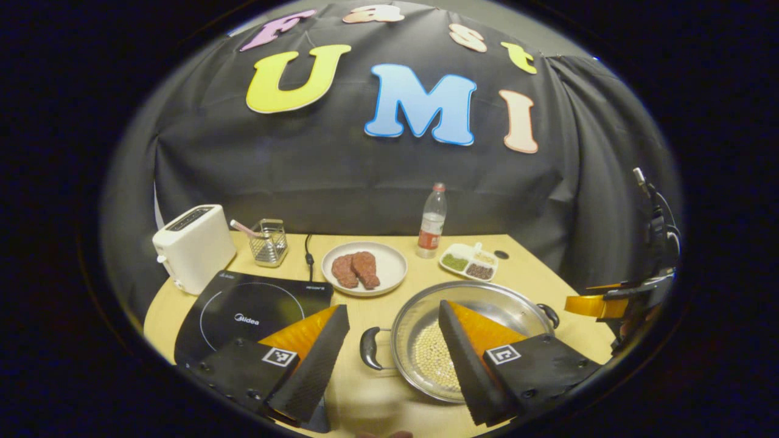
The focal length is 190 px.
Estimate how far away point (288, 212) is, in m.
0.607
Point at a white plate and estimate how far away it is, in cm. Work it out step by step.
Pixel: (391, 260)
Opposite edges: (321, 268), (406, 268)
Size in pixels = 406 - 321 = 85 px
True size: about 21.9 cm
Distance = focal length * true size / size in pixels = 190 * 21.9 / 85 = 49.0 cm
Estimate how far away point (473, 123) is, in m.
0.550
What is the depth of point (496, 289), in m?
0.322
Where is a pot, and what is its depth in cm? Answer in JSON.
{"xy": [531, 318], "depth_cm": 24.8}
